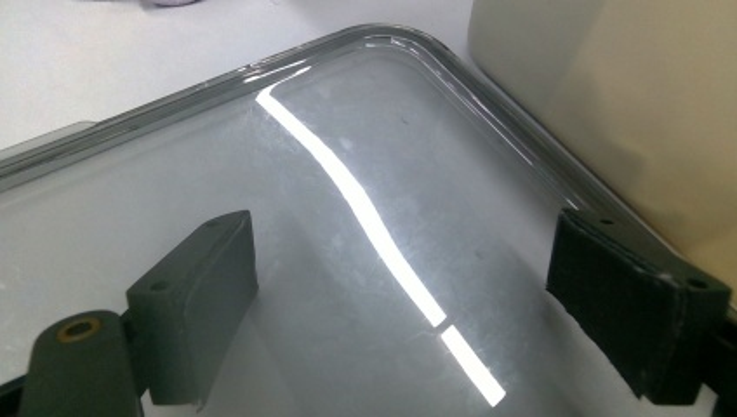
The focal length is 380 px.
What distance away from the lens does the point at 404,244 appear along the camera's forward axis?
11.2 centimetres

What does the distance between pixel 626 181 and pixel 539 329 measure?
0.052 m

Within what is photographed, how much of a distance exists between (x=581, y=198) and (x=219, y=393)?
0.117 m

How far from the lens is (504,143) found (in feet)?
0.427

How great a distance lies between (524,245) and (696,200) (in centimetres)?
4.3

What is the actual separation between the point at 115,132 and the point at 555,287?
0.146 metres

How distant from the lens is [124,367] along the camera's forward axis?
0.160 feet

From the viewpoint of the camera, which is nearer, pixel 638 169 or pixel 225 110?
pixel 638 169

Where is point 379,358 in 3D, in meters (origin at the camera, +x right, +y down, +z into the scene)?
(0.003, 0.039, 0.096)

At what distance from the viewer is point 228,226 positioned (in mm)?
81

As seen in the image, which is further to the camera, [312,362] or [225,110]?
[225,110]

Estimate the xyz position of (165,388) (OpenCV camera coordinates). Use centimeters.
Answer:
(-3.3, 2.9, 6.1)

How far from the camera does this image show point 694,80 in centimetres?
8.4

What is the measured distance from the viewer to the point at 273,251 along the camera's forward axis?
11.0 centimetres

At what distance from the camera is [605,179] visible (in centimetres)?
11.8

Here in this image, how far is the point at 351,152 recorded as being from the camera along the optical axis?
12.8 cm

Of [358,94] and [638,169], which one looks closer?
[638,169]
